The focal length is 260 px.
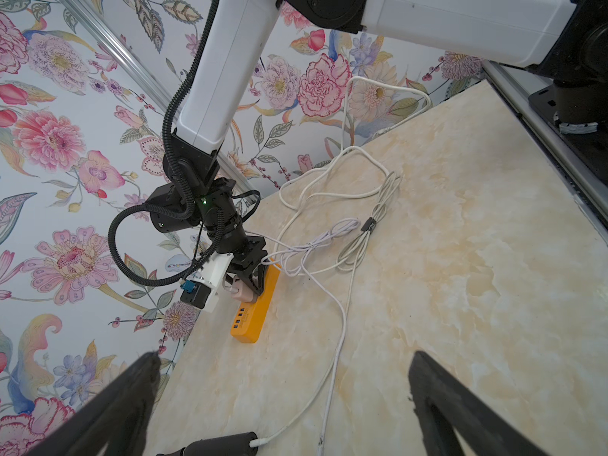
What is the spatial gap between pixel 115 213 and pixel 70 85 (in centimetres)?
31.5

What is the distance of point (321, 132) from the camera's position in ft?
2.478

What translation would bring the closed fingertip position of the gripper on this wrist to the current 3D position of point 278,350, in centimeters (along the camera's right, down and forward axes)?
(-3.5, 13.6, 31.8)

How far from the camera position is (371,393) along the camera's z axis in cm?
29.7

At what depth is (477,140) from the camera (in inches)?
17.32

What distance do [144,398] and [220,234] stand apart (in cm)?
30.3

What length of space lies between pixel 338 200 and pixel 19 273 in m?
0.621

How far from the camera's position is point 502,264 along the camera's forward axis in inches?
11.83

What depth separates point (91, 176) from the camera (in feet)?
1.830

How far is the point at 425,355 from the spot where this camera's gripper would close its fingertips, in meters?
0.050

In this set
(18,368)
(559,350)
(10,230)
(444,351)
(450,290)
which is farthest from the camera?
(10,230)

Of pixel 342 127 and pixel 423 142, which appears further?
pixel 342 127

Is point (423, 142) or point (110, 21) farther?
point (110, 21)

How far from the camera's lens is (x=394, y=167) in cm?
53.3

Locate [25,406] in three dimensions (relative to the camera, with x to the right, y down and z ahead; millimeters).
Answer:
(-455, 274, 389)

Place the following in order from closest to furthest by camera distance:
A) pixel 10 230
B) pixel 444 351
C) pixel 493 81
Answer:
pixel 444 351, pixel 10 230, pixel 493 81

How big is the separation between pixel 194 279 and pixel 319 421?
240mm

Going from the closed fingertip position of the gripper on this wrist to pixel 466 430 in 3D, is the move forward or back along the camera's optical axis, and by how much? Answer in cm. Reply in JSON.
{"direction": "back", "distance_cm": 2.4}

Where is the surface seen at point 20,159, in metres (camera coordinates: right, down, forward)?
(-0.566, -0.129, 0.465)

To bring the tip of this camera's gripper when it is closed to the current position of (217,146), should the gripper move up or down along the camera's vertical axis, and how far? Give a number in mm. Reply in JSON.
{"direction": "up", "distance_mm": 145}

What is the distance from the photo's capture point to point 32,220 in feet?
1.492

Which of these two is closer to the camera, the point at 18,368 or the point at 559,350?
the point at 559,350

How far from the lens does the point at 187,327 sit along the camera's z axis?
642mm

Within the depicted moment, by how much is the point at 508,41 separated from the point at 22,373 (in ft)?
2.595

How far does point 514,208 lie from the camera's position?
333 mm

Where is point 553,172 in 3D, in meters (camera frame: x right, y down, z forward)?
(0.301, -0.064, 0.333)

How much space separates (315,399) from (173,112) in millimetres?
377
